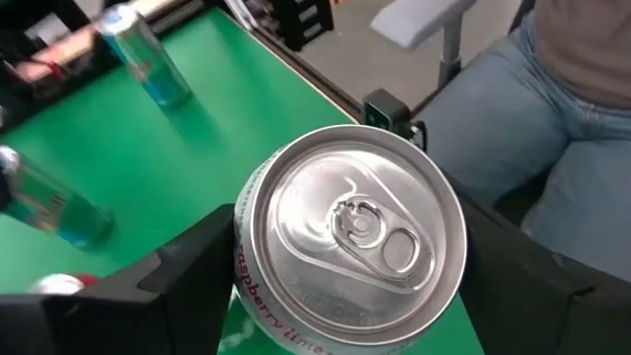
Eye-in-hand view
- Would the green Sprite can at pixel (124,30) need a longer hook than the silver-white can at pixel (353,232) to pull it in to the camera?
- Yes
- Would a line sliding down from the top of the photo reach the silver-white can at pixel (353,232) before the green Sprite can at pixel (124,30)?
- No
- From the camera's spot, on which side of the silver-white can at pixel (353,232) should I tell someone to look for the green Sprite can at pixel (124,30), right or left?
- Left
- With y pointing up, when moving the mouse from the silver-white can at pixel (353,232) to the green Sprite can at pixel (124,30), is the vertical offset positive or negative?
- Positive
- Which way does the green Sprite can at pixel (124,30) slide in the picture if it's pulled away from the silver-white can at pixel (353,232), left or right?
- Left
